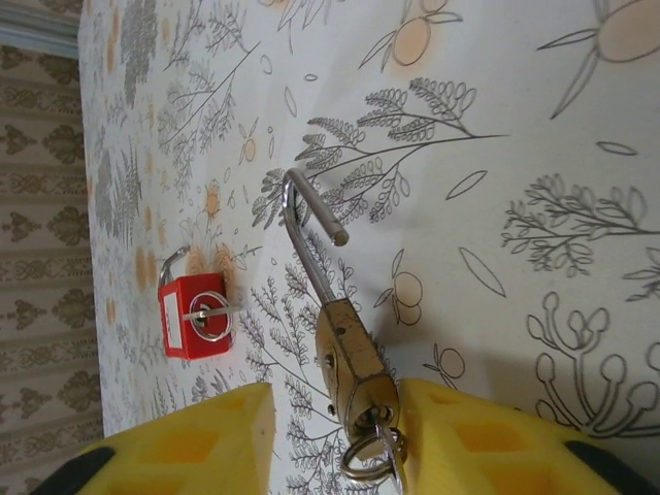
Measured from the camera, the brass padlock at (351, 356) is eighty-seven millimetres away.
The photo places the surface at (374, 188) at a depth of one hundred nine millimetres.
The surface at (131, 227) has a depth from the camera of three hundred seventy millimetres.
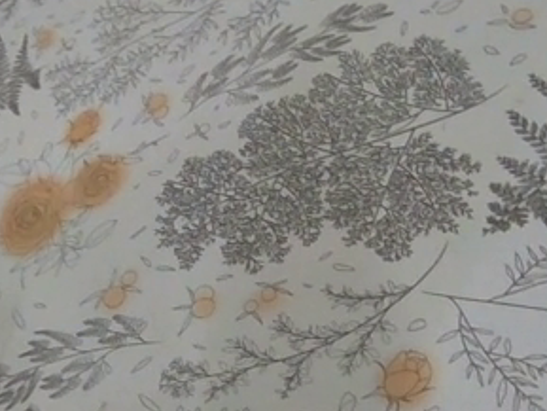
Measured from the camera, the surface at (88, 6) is four hundred forty-two millimetres away.
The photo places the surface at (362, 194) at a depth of three hundred twenty millimetres.
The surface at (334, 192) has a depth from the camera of three hundred twenty-five millimetres.
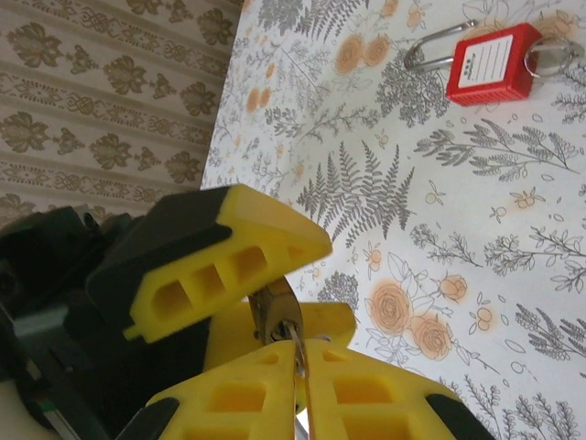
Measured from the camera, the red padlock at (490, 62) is two hundred fifteen millimetres away.
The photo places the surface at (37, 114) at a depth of five hundred ninety-six millimetres.
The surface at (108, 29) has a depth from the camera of six hundred twelve millimetres.
